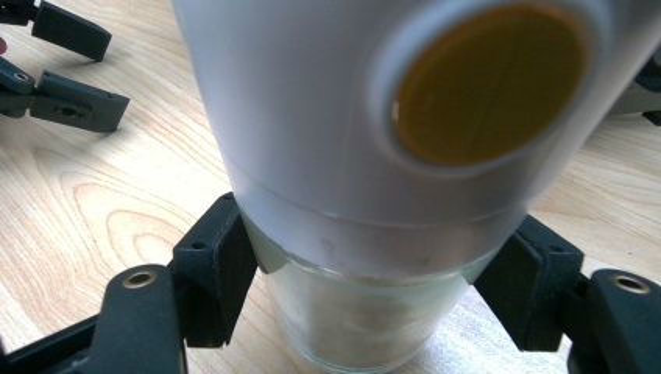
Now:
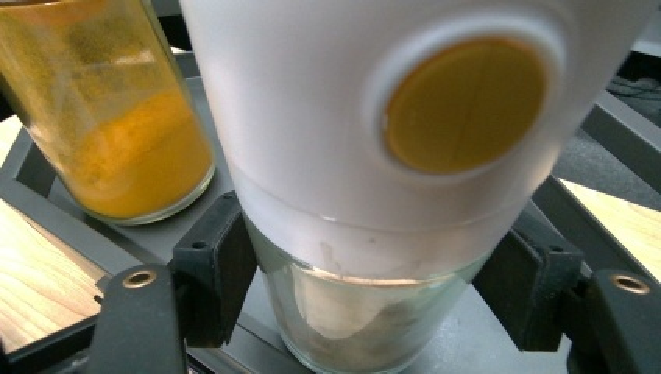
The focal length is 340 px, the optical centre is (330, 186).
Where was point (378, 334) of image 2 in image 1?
moved
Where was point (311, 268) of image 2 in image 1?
moved
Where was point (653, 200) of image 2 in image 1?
out of view
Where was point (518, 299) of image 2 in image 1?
on the gripper
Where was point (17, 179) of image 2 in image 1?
out of view
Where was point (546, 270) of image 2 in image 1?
on the gripper
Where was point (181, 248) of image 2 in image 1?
on the gripper
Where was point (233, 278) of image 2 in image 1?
on the gripper
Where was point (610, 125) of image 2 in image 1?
out of view
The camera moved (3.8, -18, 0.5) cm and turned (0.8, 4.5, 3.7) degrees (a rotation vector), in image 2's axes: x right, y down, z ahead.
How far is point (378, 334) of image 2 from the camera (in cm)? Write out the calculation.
Match in image 1: it moved, so can't triangulate
Depth by eye ≈ 7.2 cm
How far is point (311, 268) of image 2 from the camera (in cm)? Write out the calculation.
Match in image 1: it moved, so can't triangulate
Depth by eye ≈ 5.8 cm
